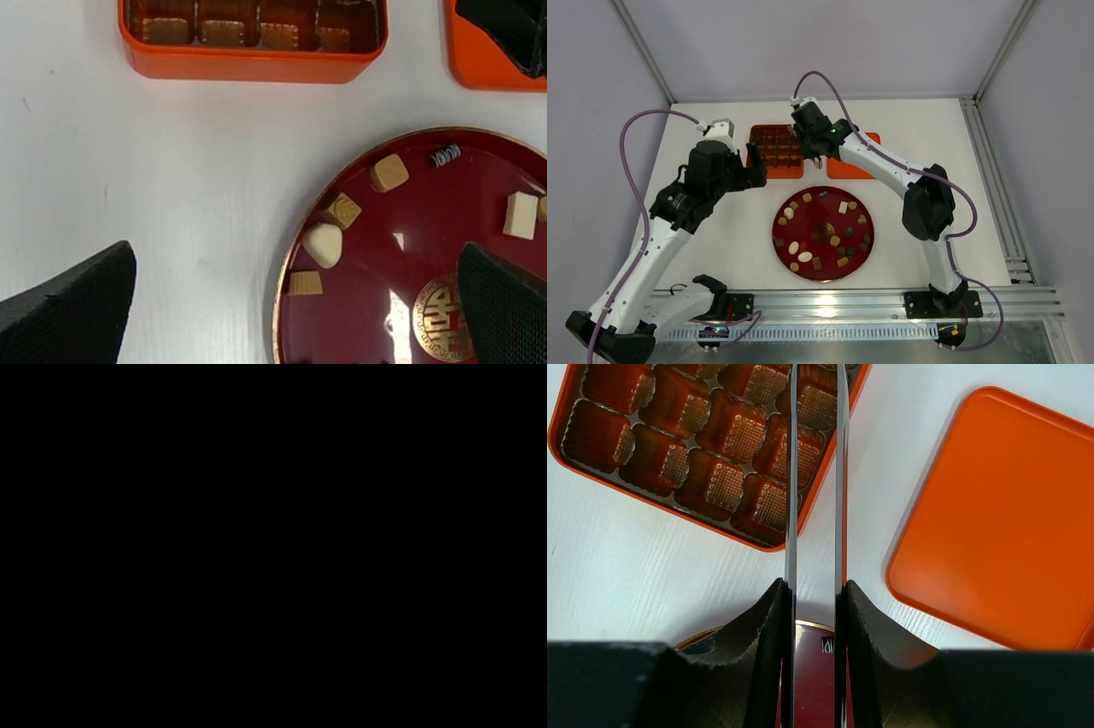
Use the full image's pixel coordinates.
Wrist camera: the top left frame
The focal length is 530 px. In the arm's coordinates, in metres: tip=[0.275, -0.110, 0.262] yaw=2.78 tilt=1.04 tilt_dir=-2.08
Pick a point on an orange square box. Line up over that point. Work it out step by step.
Orange square box: pixel (252, 64)
Spot straight below the gripper: (221, 266)
Offset right in the picture ≈ 0.016 m
Offset up in the picture ≈ 0.140 m
Picture right, in the arm's axes = (cos(yaw), sin(yaw)) = (cos(2.78), sin(2.78)) = (-0.935, 0.354)
Picture up, in the arm's axes = (-sin(yaw), cos(yaw)) = (-0.354, -0.935)
Move = offset right × picture right + offset up × picture up = 0.016 × (-0.935, 0.354) + 0.140 × (-0.354, -0.935) = (-0.065, -0.125) m
Goal = tip + move = (0.275, -0.110) + (-0.065, -0.125) = (0.210, -0.235) m
Length of the move = √((-0.065)² + (-0.125)²) = 0.141 m
Lined up before the move (within 0.02 m)? 0.141 ≥ 0.02, so no
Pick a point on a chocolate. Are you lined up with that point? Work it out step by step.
Chocolate: pixel (521, 214)
Spot straight below the gripper: (221, 266)
Offset right in the picture ≈ 0.240 m
Offset up in the picture ≈ 0.041 m
Picture right, in the arm's axes = (cos(yaw), sin(yaw)) = (cos(2.78), sin(2.78)) = (-0.935, 0.354)
Picture up, in the arm's axes = (-sin(yaw), cos(yaw)) = (-0.354, -0.935)
Move = offset right × picture right + offset up × picture up = 0.240 × (-0.935, 0.354) + 0.041 × (-0.354, -0.935) = (-0.239, 0.047) m
Goal = tip + move = (0.275, -0.110) + (-0.239, 0.047) = (0.036, -0.063) m
Length of the move = √((-0.239)² + 0.047²) = 0.244 m
Lined up (within 0.02 m)? 0.244 ≥ 0.02, so no
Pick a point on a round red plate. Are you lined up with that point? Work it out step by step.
Round red plate: pixel (469, 224)
Spot straight below the gripper: (221, 266)
Offset right in the picture ≈ 0.201 m
Offset up in the picture ≈ 0.034 m
Picture right, in the arm's axes = (cos(yaw), sin(yaw)) = (cos(2.78), sin(2.78)) = (-0.935, 0.354)
Picture up, in the arm's axes = (-sin(yaw), cos(yaw)) = (-0.354, -0.935)
Move = offset right × picture right + offset up × picture up = 0.201 × (-0.935, 0.354) + 0.034 × (-0.354, -0.935) = (-0.200, 0.039) m
Goal = tip + move = (0.275, -0.110) + (-0.200, 0.039) = (0.075, -0.071) m
Length of the move = √((-0.200)² + 0.039²) = 0.204 m
Lined up (within 0.02 m)? 0.204 ≥ 0.02, so no
